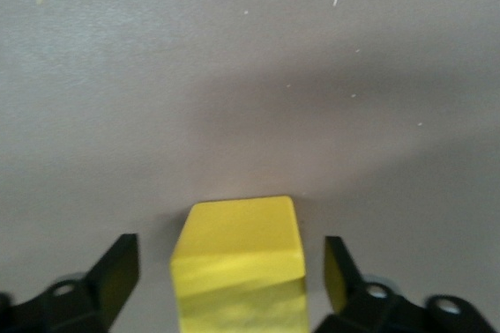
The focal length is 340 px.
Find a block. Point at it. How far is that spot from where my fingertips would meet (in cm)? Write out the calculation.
Where the fingertips would meet: at (234, 247), depth ≈ 16.4 cm
Block: at (238, 267), depth ≈ 12.3 cm
Ahead = object depth - fingertip depth = 12.3 - 16.4 = -4.1 cm
Right of the fingertips ≈ 0.4 cm
Down from the fingertips ≈ -0.8 cm
Total distance = √(ahead² + right² + down²) = √((-4.1)² + 0.4² + (-0.8)²) = 4.2 cm
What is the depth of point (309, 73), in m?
0.16
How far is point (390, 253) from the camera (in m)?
0.18
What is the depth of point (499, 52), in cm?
15.7
